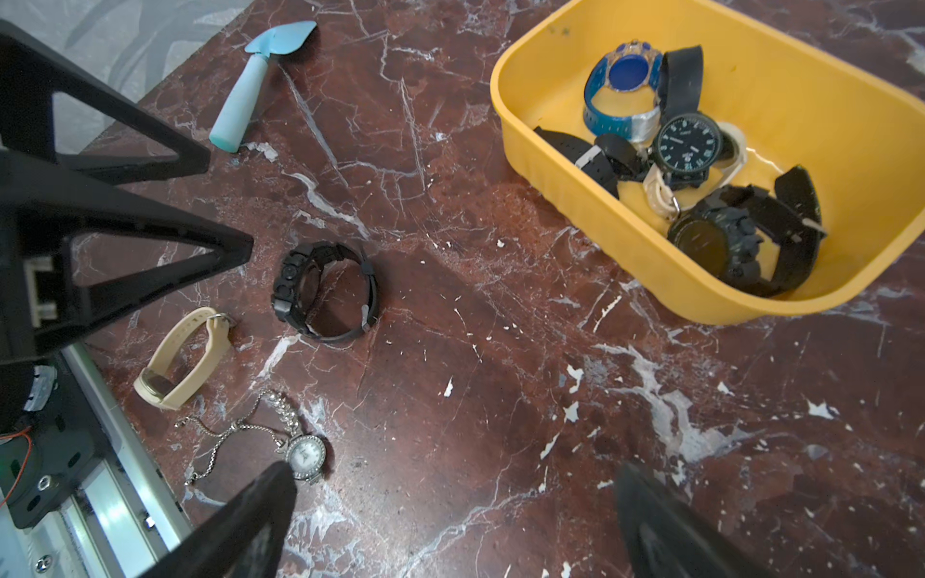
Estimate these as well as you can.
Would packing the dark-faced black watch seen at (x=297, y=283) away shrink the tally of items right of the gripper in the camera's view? No.
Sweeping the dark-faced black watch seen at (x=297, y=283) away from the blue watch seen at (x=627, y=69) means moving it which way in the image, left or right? Left.
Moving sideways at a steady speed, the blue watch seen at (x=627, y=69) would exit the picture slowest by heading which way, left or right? Left.
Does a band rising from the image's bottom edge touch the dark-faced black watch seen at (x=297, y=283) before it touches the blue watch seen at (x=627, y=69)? Yes.
